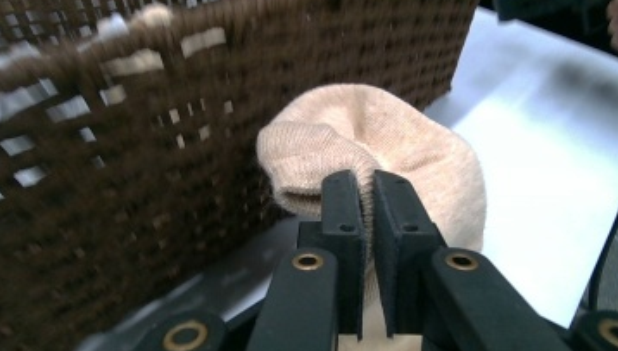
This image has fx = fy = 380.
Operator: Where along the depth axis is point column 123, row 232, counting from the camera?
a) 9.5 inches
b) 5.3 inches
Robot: b
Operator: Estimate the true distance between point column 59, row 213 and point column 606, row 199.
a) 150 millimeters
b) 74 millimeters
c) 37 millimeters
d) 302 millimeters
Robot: d
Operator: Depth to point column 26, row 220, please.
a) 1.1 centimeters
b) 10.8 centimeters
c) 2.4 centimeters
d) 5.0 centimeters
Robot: b
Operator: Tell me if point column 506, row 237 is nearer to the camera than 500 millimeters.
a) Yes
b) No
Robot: a
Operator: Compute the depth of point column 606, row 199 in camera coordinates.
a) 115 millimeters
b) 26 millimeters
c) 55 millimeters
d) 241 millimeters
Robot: d
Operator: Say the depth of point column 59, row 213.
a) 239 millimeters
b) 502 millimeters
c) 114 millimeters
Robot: c
